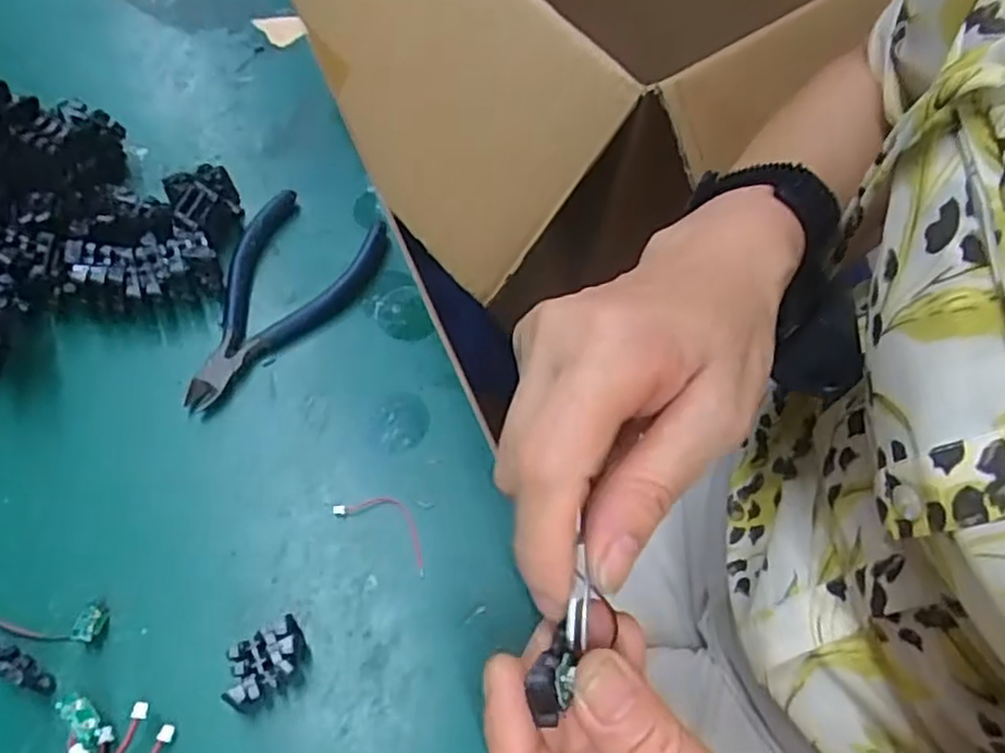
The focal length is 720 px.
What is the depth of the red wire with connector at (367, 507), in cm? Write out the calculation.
Opposite edges: (333, 506), (424, 567)
Actual size across the view ≈ 4.3 cm
Size in the image = √((424 - 333)² + (567 - 506)²) = 110 px
Depth = focal length × actual size / size in the image = 720 × 4.3 / 110 = 28.1 cm
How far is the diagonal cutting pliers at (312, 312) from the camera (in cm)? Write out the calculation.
Opposite edges: (284, 191), (206, 412)
Actual size across the view ≈ 10.6 cm
Size in the image = √((284 - 206)² + (412 - 191)²) = 234 px
Depth = focal length × actual size / size in the image = 720 × 10.6 / 234 = 32.6 cm
